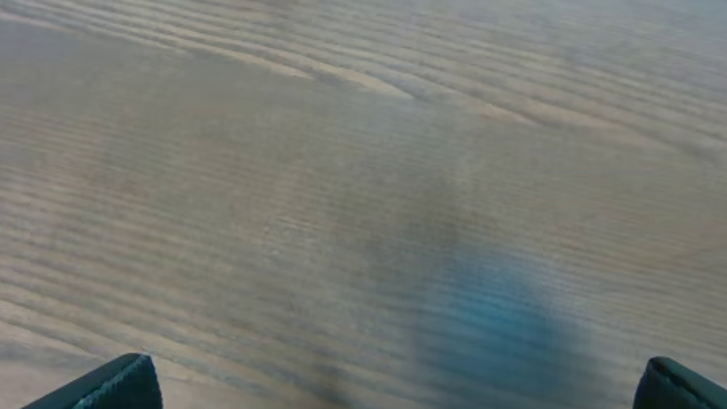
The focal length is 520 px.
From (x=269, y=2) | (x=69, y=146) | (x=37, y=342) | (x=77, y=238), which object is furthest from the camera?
(x=269, y=2)

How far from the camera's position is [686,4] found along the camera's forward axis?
387 mm

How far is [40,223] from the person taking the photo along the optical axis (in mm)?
239

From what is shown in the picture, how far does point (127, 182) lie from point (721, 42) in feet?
1.319

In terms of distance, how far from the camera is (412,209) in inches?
10.02

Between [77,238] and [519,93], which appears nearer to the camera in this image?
[77,238]

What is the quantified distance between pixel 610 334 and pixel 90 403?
206 mm

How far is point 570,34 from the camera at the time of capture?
1.151 feet

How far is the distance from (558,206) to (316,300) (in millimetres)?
131

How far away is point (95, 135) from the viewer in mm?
271

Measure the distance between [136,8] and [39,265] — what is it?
0.187 meters

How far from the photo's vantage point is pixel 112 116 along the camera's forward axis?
28.0 centimetres

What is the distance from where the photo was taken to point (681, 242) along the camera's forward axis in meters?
0.251

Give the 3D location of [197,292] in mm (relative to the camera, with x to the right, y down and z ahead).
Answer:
(-69, 37, 223)

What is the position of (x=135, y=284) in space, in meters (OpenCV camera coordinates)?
(-0.095, 0.034, 0.223)

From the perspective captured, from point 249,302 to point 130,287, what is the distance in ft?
0.163

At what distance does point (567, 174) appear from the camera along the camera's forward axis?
0.274m

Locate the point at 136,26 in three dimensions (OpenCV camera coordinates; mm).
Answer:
(-139, -109, 326)

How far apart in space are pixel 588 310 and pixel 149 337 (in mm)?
186

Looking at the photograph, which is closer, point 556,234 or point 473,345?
point 473,345

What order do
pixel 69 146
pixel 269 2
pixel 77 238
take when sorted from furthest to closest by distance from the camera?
1. pixel 269 2
2. pixel 69 146
3. pixel 77 238

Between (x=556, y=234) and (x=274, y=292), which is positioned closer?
(x=274, y=292)

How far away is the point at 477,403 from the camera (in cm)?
20.0
